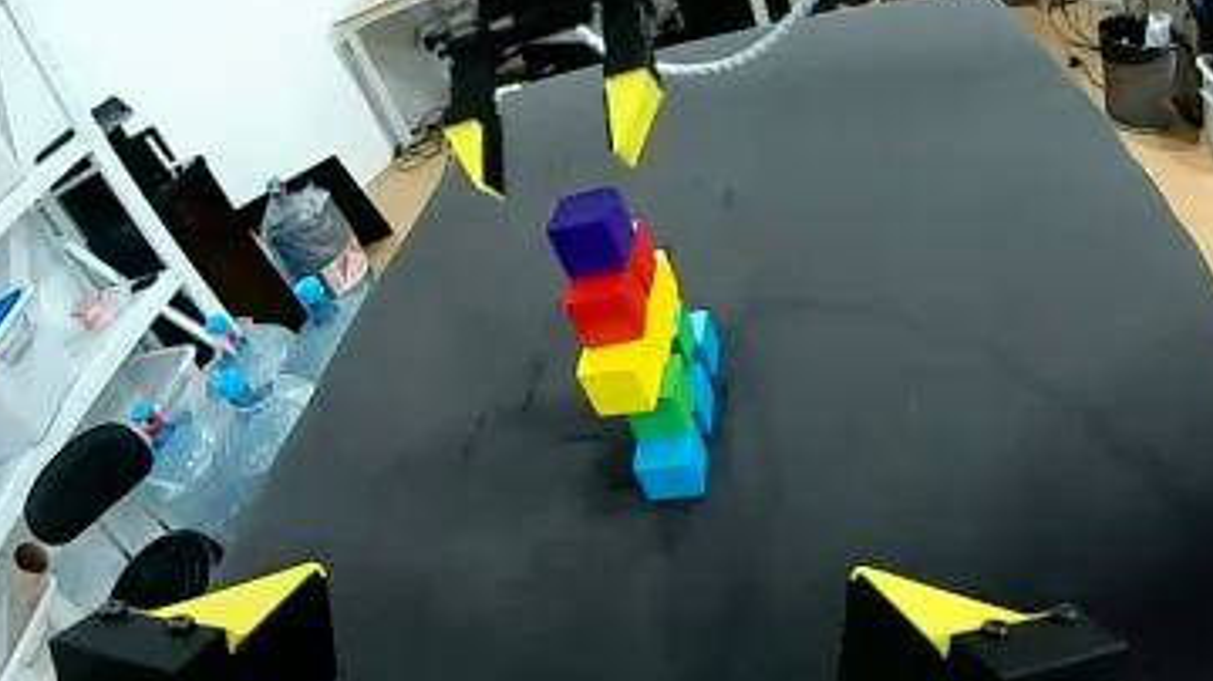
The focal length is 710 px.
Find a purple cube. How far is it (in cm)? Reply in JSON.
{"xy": [591, 227], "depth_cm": 31.3}
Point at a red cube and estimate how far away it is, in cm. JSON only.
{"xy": [604, 305], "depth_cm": 32.6}
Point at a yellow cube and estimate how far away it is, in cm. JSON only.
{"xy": [621, 372], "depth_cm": 32.8}
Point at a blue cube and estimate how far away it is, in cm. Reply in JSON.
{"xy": [665, 463], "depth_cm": 35.2}
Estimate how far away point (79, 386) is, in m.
1.246
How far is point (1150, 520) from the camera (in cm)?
24.1
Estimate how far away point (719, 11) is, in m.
2.488
